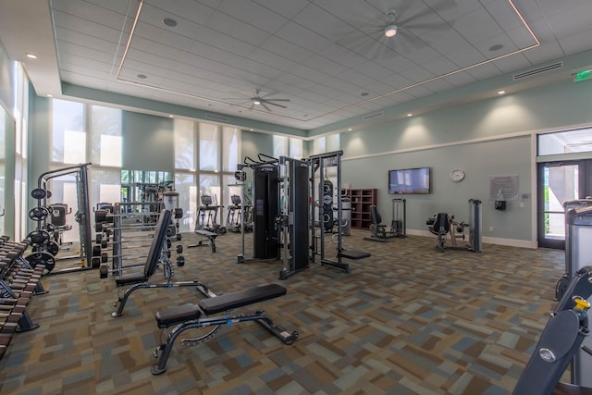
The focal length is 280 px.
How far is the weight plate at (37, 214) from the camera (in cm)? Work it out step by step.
Endpoints: (28, 214), (49, 214)
Actual span ≈ 34.9 cm
Span in pixels = 49 - 28 = 21 px
Distance from the camera = focal length * actual span / span in pixels = 280 * 34.9 / 21 = 465.3 cm
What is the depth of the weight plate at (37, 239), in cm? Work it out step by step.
Endpoints: (27, 237), (50, 237)
Actual span ≈ 37.0 cm
Span in pixels = 50 - 27 = 23 px
Distance from the camera = focal length * actual span / span in pixels = 280 * 37.0 / 23 = 450.4 cm
